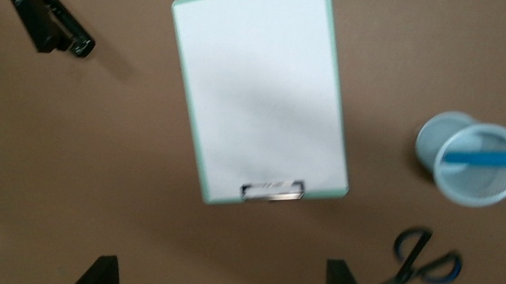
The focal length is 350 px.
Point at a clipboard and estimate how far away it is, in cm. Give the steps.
Location: (263, 86)
Edge pixels: (187, 103), (339, 83)
Apparent span = √((339 - 187)² + (103 - 83)²) = 153 px
Real span ≈ 22.4 cm
Depth = focal length × real span / apparent span = 350 × 22.4 / 153 = 51.2 cm
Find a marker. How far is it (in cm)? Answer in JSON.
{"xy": [487, 159], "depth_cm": 39.0}
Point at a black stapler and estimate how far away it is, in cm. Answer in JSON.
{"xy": [48, 15], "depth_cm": 49.2}
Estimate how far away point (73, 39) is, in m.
0.522
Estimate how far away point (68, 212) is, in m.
0.624
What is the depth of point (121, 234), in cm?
61.1
